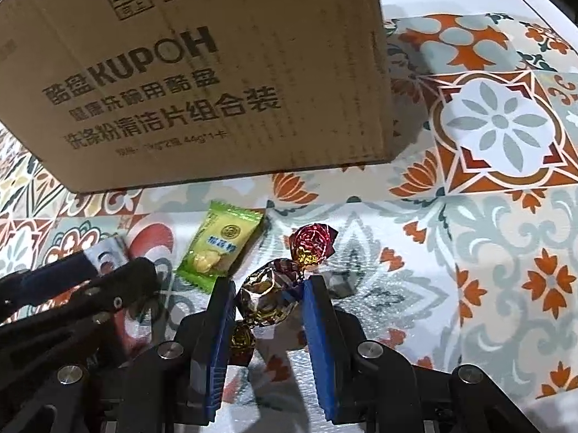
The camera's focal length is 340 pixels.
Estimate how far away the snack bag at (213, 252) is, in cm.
17.6
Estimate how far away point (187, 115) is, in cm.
15.6
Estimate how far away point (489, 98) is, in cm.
17.4
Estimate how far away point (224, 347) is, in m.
0.088
